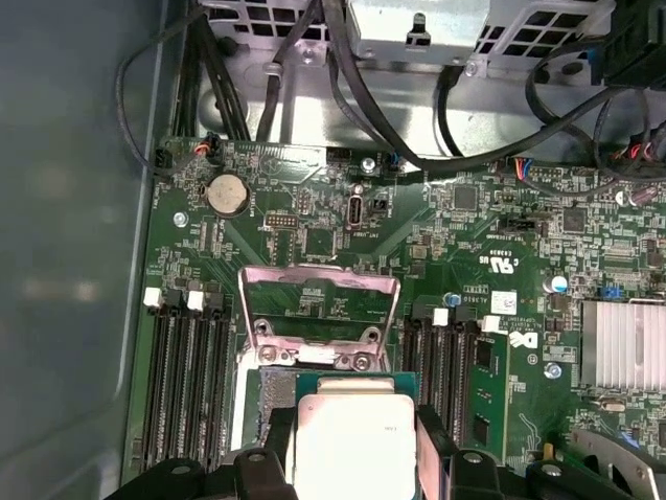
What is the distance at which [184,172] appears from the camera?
21.7 centimetres

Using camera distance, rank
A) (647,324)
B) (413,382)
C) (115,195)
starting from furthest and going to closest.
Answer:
1. (647,324)
2. (115,195)
3. (413,382)

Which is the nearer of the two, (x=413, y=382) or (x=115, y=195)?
(x=413, y=382)

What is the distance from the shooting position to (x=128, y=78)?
0.186 metres

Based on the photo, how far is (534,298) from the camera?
0.697 feet

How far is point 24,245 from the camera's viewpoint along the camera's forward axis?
0.427 ft

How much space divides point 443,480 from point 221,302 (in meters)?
0.124

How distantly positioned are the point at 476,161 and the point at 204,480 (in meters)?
0.183

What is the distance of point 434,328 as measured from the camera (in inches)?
7.98

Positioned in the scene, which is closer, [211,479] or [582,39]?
[211,479]

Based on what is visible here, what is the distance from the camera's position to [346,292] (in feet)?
0.693

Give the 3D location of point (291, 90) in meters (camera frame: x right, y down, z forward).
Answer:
(-0.024, -0.091, 0.238)

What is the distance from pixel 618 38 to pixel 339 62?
11.4cm

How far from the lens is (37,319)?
0.138m

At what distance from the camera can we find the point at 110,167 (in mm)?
178

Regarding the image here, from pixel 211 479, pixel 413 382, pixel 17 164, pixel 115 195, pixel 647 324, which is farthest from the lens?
pixel 647 324

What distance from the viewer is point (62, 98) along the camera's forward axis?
144 millimetres

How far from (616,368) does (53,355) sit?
24.7 centimetres

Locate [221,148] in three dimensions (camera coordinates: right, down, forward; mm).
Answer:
(-57, -52, 213)

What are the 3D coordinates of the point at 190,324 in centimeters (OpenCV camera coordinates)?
(-7.0, 3.7, 20.4)

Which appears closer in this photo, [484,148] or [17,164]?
[17,164]

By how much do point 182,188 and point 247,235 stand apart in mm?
42

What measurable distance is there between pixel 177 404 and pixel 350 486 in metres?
0.103
